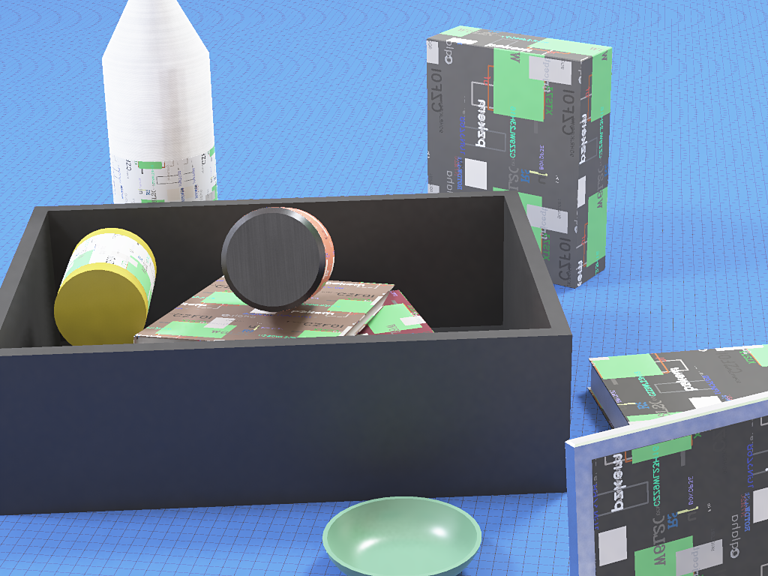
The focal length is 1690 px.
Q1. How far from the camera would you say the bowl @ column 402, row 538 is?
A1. about 1114 millimetres

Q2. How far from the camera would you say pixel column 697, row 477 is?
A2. about 796 millimetres

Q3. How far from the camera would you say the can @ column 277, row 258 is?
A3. about 1185 millimetres

